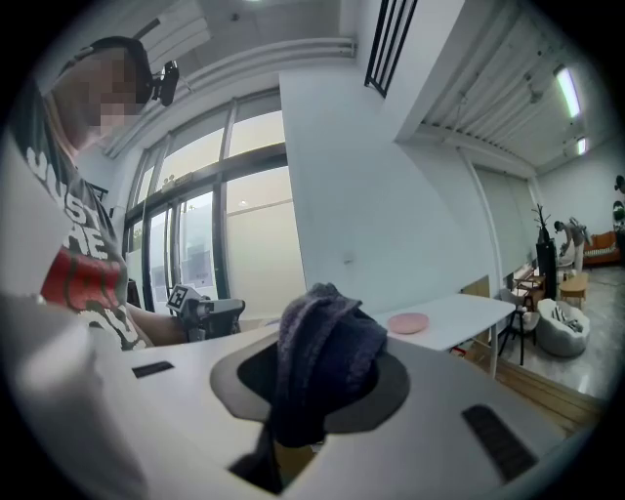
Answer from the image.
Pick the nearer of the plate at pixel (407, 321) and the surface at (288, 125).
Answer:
The nearer one is the plate at pixel (407, 321).
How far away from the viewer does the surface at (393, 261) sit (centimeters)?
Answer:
I'd say 113 cm.
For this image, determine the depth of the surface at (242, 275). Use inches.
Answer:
Maybe 58 in.
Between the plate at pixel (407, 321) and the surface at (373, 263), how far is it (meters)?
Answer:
Estimated: 0.52 m.
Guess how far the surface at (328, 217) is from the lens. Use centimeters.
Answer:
121 cm or so.
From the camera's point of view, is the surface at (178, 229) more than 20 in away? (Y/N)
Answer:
Y
